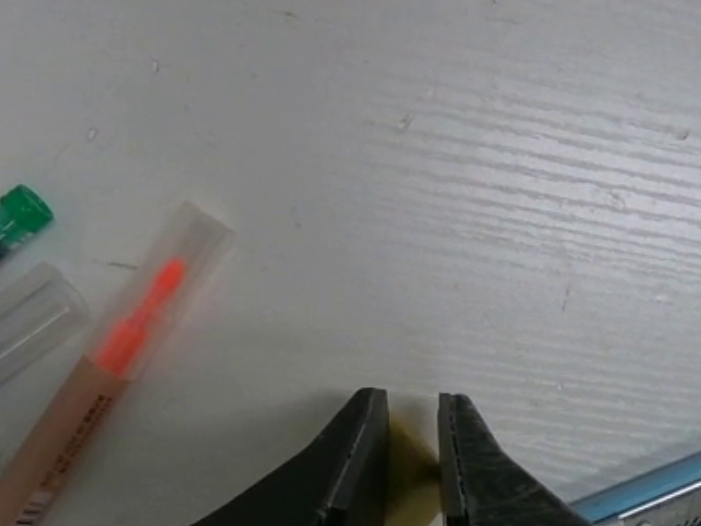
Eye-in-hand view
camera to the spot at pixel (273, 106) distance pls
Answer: 16.5 centimetres
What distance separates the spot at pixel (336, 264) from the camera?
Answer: 16.3 centimetres
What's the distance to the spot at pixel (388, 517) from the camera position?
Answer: 15.9 centimetres
